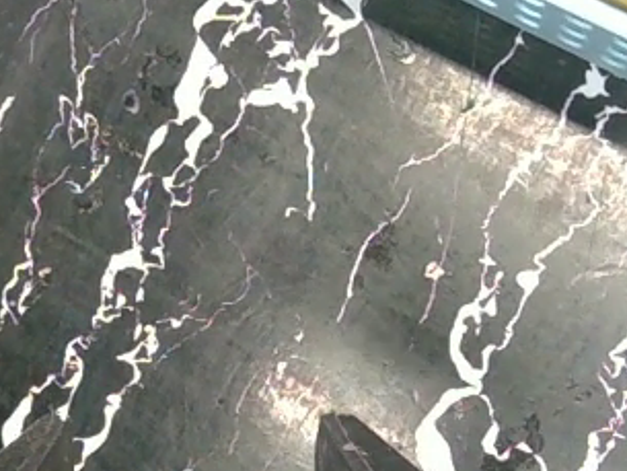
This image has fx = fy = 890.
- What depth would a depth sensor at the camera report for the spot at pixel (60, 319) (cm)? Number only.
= 35.1
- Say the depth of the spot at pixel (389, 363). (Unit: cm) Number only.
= 32.8
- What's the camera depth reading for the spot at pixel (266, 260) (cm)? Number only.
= 33.7
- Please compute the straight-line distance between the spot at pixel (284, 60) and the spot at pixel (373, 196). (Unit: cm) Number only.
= 6.0
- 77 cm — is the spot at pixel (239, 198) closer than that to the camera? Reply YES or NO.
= YES
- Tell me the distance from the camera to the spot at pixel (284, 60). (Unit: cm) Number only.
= 33.8
